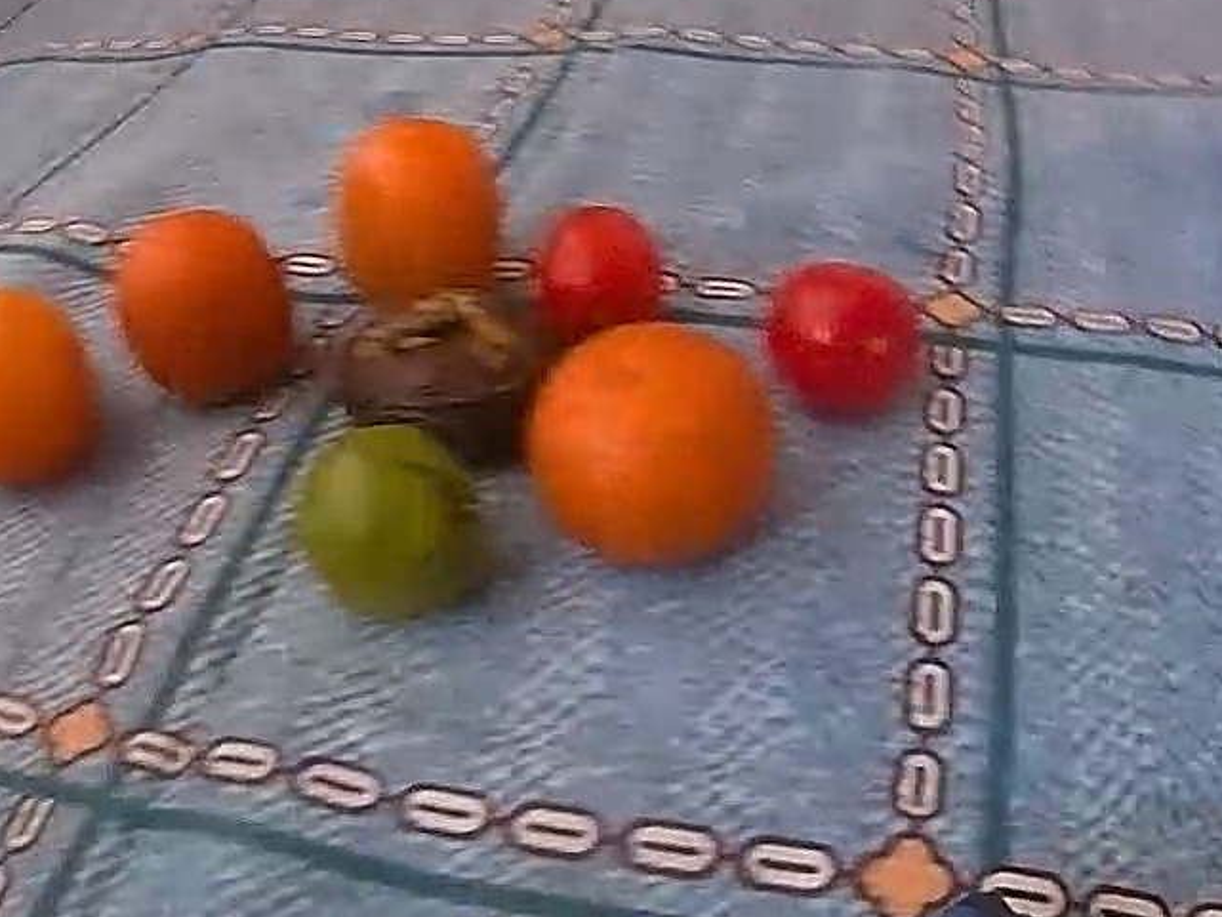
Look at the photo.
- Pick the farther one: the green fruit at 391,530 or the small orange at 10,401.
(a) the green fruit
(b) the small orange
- (b)
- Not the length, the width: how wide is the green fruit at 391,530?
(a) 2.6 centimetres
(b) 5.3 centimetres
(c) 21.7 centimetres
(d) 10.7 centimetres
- (a)
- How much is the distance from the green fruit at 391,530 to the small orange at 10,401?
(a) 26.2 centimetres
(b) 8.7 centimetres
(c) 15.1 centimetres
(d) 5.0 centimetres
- (b)
